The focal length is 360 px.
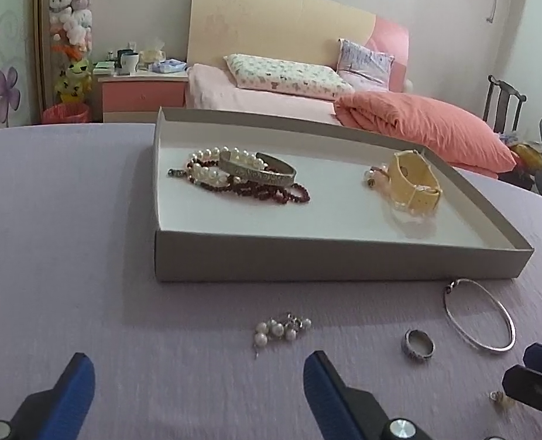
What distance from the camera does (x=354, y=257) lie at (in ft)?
0.686

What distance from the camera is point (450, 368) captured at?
0.604 ft

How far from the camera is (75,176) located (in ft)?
0.863

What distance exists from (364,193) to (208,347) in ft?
0.749

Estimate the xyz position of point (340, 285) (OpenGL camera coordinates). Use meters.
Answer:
(0.045, -0.040, -0.221)

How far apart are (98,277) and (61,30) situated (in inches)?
77.11

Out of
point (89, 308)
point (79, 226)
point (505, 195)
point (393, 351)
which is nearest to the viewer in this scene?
point (89, 308)

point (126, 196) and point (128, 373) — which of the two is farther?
point (126, 196)

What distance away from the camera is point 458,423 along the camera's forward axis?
0.153 m

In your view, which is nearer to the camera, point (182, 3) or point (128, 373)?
point (128, 373)

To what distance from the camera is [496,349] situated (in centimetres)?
20.1

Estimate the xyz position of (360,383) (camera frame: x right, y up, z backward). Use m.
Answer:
(0.048, -0.079, -0.164)

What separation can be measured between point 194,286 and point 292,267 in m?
0.056

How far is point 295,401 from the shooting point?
0.487 ft

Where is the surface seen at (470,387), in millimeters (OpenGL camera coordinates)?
(126, -92, -175)

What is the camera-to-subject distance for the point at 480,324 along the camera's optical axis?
0.224 m

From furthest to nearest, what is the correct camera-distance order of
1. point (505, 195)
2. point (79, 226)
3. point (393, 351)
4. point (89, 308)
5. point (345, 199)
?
1. point (505, 195)
2. point (345, 199)
3. point (79, 226)
4. point (393, 351)
5. point (89, 308)

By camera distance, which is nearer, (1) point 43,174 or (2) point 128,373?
(2) point 128,373

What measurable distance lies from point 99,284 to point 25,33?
1.963 metres

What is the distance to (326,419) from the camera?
91 millimetres

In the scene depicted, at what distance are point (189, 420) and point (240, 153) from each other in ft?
0.821

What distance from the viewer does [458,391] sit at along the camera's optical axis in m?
0.171

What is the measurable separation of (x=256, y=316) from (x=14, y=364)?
0.411ft
